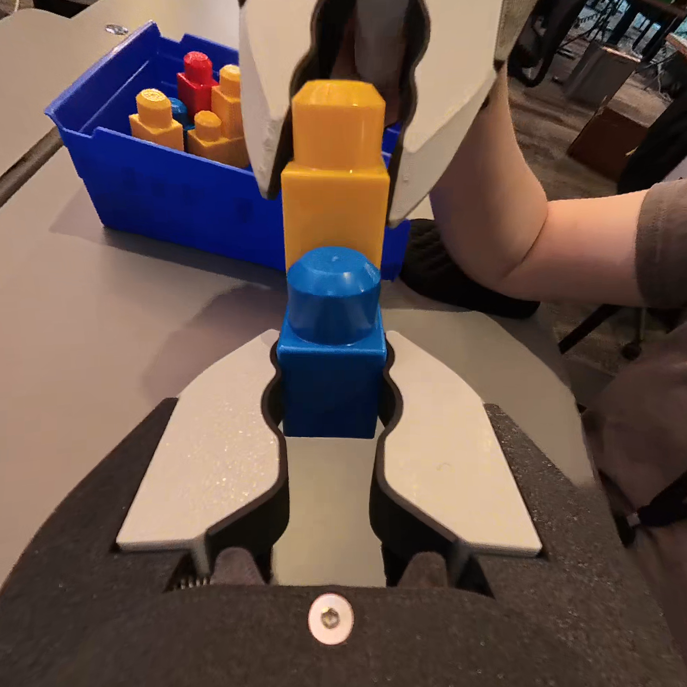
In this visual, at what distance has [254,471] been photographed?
0.240 ft

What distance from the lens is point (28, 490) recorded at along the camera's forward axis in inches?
8.59

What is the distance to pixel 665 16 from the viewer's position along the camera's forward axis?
3.382 meters

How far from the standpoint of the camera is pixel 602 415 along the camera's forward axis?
364 mm

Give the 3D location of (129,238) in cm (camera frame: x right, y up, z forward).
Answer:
(-20.3, 9.8, 35.2)

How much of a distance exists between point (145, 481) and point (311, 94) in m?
0.103

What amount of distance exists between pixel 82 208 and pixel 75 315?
13.1 centimetres

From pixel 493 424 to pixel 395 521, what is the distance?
34 mm

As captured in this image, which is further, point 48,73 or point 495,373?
point 48,73

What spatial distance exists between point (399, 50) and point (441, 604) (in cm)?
19.0

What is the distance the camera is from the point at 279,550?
0.238 meters

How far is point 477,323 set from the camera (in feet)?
1.383

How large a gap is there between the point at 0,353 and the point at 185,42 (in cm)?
35.8

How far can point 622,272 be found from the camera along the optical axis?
0.342 metres

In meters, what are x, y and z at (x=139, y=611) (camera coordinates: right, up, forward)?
(-0.027, -0.036, 0.048)

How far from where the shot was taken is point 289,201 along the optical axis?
0.109 metres

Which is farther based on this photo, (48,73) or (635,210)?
(48,73)

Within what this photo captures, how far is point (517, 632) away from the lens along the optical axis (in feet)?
0.156

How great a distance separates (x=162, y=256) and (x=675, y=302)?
46.4 centimetres

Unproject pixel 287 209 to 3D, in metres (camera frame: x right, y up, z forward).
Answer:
(-0.017, 0.039, 0.110)
